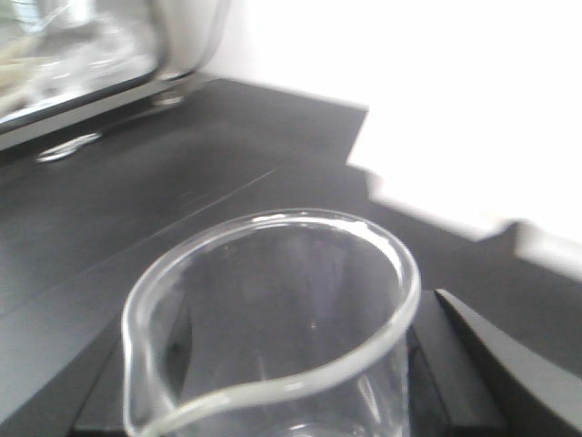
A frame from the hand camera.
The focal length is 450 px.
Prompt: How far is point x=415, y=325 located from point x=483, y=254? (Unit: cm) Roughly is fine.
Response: Somewhere around 36 cm.

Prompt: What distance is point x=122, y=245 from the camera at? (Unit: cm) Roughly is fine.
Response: Around 49 cm.

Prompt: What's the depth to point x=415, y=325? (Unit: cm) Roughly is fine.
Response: About 9 cm.

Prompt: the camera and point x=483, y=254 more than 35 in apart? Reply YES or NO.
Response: NO.

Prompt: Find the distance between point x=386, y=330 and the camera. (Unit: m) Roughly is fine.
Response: Roughly 0.08 m.

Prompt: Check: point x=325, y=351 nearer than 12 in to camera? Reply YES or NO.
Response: YES.

